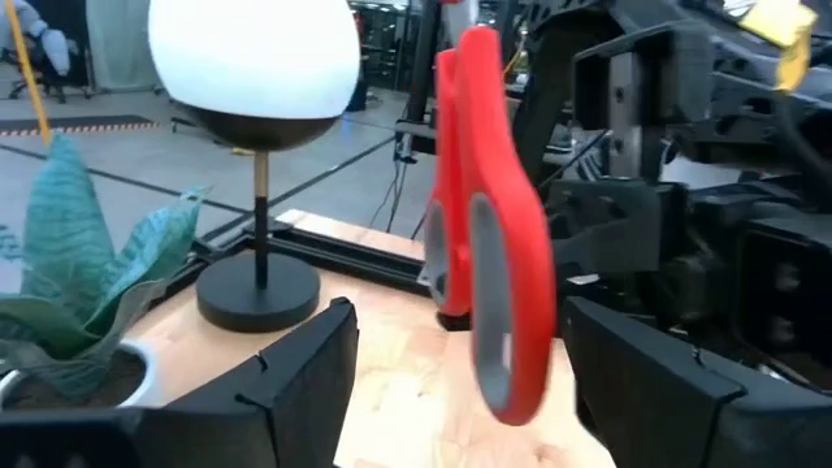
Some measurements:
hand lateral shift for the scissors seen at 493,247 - Right: 8 mm.
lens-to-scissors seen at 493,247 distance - 103 mm.
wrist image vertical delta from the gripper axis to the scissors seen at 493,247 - Up: 18 mm.
